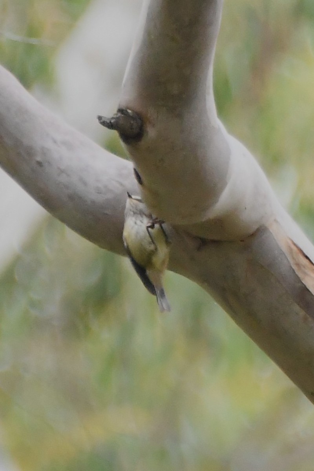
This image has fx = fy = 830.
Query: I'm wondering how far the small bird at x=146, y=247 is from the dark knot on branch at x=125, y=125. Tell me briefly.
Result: About 17.3 centimeters.
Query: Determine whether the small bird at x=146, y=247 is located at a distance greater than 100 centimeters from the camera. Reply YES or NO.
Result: NO
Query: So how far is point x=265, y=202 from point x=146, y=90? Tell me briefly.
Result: approx 20.6 centimeters
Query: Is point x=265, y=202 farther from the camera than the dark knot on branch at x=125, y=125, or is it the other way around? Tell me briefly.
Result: It's point x=265, y=202.
